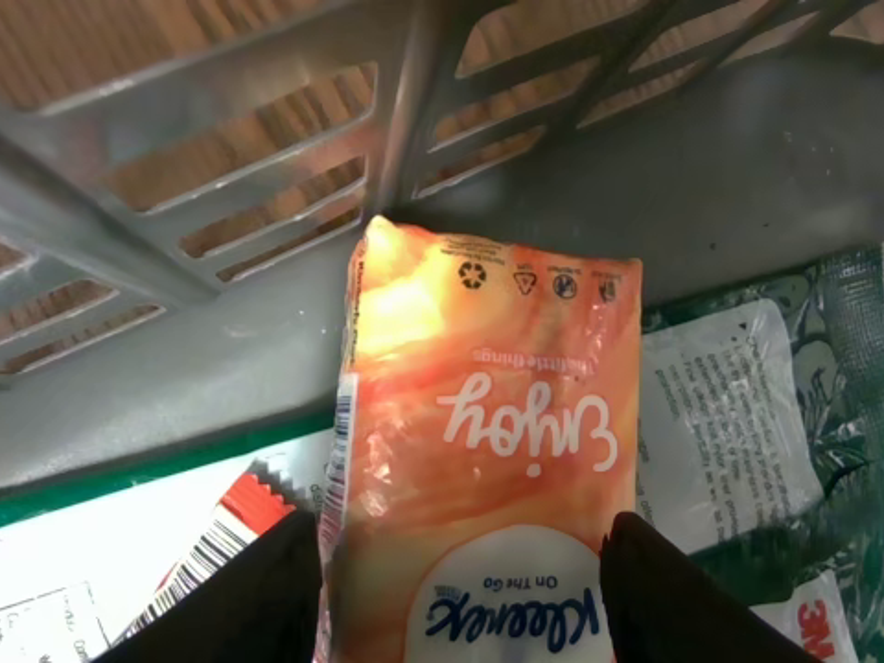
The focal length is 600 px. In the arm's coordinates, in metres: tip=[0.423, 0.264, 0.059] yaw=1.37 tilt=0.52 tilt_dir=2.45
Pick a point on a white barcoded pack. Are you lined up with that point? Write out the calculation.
White barcoded pack: pixel (28, 581)
Where the gripper would land: (449, 544)
Gap right in the image ≈ -0.069 m
Gap up in the image ≈ -0.011 m
Image right, in the arm's axes = (cos(yaw), sin(yaw)) = (cos(1.37), sin(1.37)) = (0.199, 0.980)
Image up, in the arm's axes = (-sin(yaw), cos(yaw)) = (-0.980, 0.199)
Move = gap right * image right + gap up * image up = -0.069 * (0.199, 0.980) + (-0.011) * (-0.980, 0.199) = (-0.003, -0.070) m
Goal = tip + move = (0.423, 0.264) + (-0.003, -0.070) = (0.420, 0.194) m
Length of the move = sqrt((-0.003)^2 + (-0.070)^2) = 0.070 m
Lined up (within 0.02 m)? 0.070 >= 0.02, so no
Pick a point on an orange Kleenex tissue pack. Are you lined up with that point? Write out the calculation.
Orange Kleenex tissue pack: pixel (481, 424)
Where the gripper would land: (449, 544)
Gap right in the image ≈ 0.003 m
Gap up in the image ≈ 0.020 m
Image right, in the arm's axes = (cos(yaw), sin(yaw)) = (cos(1.37), sin(1.37)) = (0.199, 0.980)
Image up, in the arm's axes = (-sin(yaw), cos(yaw)) = (-0.980, 0.199)
Move = gap right * image right + gap up * image up = 0.003 * (0.199, 0.980) + 0.020 * (-0.980, 0.199) = (-0.019, 0.007) m
Goal = tip + move = (0.423, 0.264) + (-0.019, 0.007) = (0.404, 0.271) m
Length of the move = sqrt((-0.019)^2 + 0.007^2) = 0.02025 m
Lined up (within 0.02 m)? 0.02025 >= 0.02, so no
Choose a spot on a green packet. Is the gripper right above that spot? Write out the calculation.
Green packet: pixel (868, 442)
Where the gripper would land: (449, 544)
Gap right in the image ≈ 0.118 m
Gap up in the image ≈ 0.007 m
Image right, in the arm's axes = (cos(yaw), sin(yaw)) = (cos(1.37), sin(1.37)) = (0.199, 0.980)
Image up, in the arm's axes = (-sin(yaw), cos(yaw)) = (-0.980, 0.199)
Move = gap right * image right + gap up * image up = 0.118 * (0.199, 0.980) + 0.007 * (-0.980, 0.199) = (0.017, 0.117) m
Goal = tip + move = (0.423, 0.264) + (0.017, 0.117) = (0.440, 0.381) m
Length of the move = sqrt(0.017^2 + 0.117^2) = 0.118 m
Lined up (within 0.02 m)? 0.118 >= 0.02, so no
